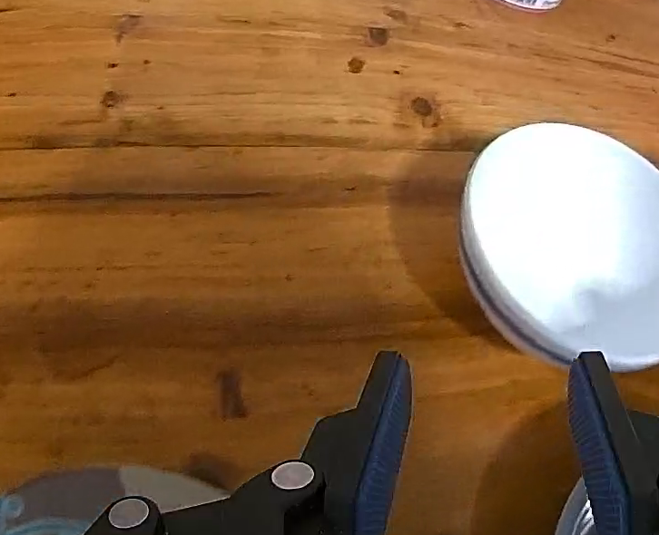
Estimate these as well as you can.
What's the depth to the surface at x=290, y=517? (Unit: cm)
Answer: 8.0 cm
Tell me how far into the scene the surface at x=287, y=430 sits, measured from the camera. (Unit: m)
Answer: 0.209 m
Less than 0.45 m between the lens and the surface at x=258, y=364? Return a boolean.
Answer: true
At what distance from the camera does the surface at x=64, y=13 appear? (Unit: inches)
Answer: 12.1 in
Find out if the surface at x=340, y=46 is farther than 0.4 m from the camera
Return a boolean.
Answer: false
